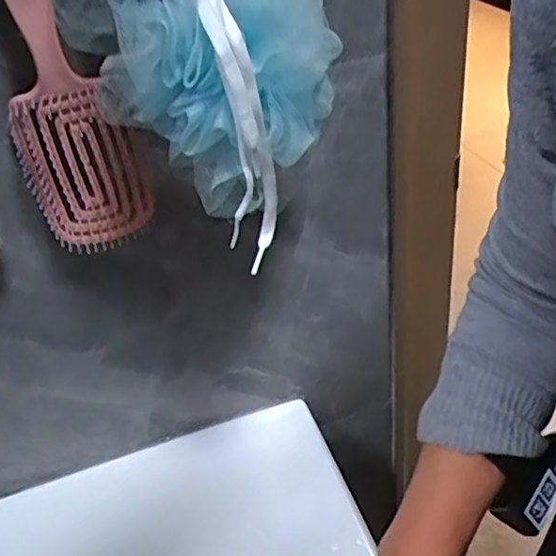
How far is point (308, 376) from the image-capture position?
0.67 metres

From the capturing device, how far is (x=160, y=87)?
1.151 ft

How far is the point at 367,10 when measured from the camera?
18.48 inches

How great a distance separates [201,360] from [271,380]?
0.09 meters

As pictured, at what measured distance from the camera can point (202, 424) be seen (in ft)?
2.14

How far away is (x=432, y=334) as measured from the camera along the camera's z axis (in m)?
0.68

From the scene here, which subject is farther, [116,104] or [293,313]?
[293,313]

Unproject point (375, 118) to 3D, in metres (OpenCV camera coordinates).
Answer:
(0.081, -0.133, 0.527)

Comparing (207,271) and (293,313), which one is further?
(293,313)

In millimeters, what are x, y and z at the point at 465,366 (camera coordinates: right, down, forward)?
(125, 59, 423)

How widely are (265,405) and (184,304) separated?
0.561 ft

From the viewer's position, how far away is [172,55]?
33.5 cm

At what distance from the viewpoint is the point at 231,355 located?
0.61m

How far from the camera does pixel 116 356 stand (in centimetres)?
56.5

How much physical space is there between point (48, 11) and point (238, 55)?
135 mm

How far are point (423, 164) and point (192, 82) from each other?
283 millimetres

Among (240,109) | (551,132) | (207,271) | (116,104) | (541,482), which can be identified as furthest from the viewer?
(207,271)

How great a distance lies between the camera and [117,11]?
1.047ft

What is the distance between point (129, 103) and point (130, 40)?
0.05 meters

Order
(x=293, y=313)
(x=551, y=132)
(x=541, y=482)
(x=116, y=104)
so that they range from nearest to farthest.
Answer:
(x=551, y=132)
(x=116, y=104)
(x=541, y=482)
(x=293, y=313)

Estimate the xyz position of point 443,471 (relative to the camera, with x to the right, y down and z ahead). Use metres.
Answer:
(0.106, 0.125, 0.405)

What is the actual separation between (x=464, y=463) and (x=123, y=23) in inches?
12.85

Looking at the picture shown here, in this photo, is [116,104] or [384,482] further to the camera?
[384,482]
